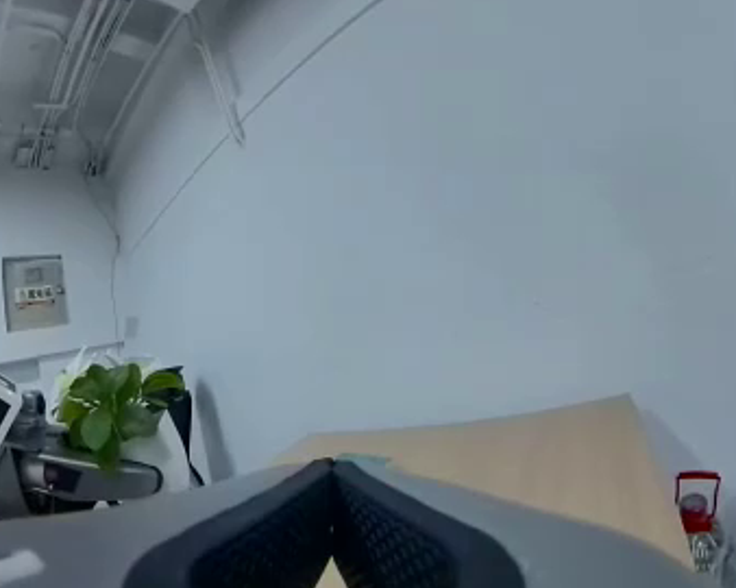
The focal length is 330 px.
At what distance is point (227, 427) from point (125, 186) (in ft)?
6.363

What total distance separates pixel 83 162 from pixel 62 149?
251 millimetres

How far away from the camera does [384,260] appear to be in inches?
38.66

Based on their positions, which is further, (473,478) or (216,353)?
(216,353)

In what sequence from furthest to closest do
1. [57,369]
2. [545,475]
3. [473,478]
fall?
[57,369] → [473,478] → [545,475]

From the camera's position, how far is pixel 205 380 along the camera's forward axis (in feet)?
5.176

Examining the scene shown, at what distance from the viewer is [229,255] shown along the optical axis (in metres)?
1.381

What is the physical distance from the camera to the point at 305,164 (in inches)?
44.13

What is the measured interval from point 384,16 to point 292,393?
54.72 inches

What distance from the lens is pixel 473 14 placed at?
76.9 cm

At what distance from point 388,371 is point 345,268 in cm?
35.4

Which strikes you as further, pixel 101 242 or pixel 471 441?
pixel 101 242

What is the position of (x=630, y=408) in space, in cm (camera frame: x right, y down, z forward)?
(54.6, 22.8, 57.1)

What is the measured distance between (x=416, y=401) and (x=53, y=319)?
2449 millimetres

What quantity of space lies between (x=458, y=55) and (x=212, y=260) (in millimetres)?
1296

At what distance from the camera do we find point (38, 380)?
154.3 cm

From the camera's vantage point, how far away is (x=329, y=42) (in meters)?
1.027

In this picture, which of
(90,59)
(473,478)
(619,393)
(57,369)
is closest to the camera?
(473,478)

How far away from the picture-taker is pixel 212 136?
141.7 centimetres

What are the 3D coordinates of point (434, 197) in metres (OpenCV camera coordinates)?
(0.184, -0.266, 0.887)

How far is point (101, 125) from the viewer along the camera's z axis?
187.6 centimetres

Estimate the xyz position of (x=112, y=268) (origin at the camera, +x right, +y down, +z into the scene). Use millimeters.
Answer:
(-1976, -211, 2122)

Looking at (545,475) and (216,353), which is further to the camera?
(216,353)
